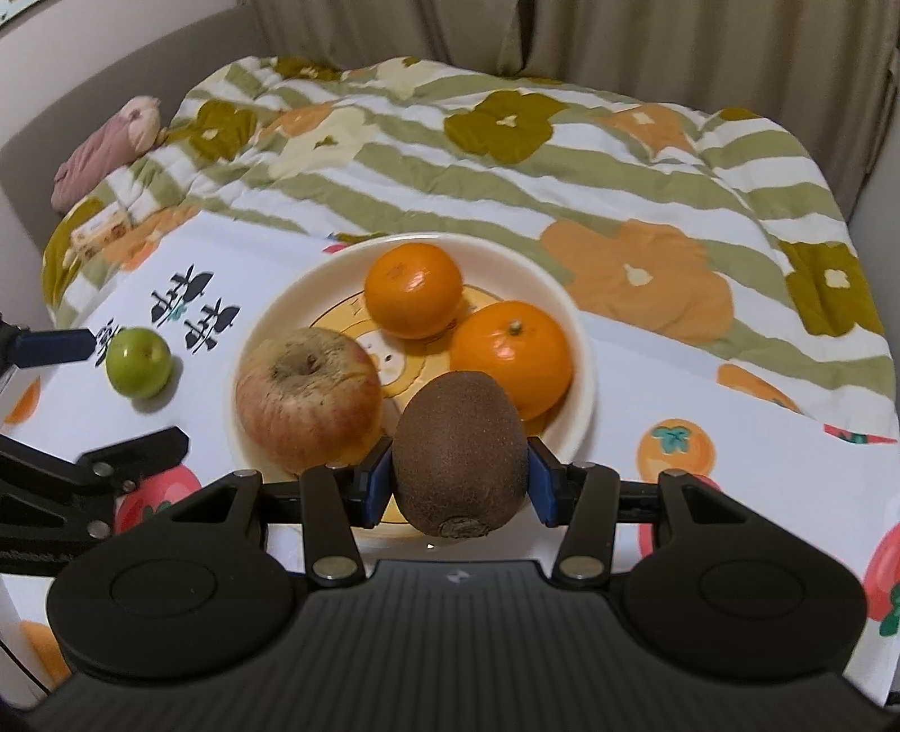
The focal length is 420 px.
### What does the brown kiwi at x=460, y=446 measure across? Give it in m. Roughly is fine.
0.04 metres

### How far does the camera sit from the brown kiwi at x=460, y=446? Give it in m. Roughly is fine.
0.12 metres

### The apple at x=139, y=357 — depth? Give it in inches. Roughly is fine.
9 inches

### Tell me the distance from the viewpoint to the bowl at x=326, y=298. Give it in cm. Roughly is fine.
27 centimetres

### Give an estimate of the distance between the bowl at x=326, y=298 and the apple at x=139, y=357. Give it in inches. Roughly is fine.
6 inches

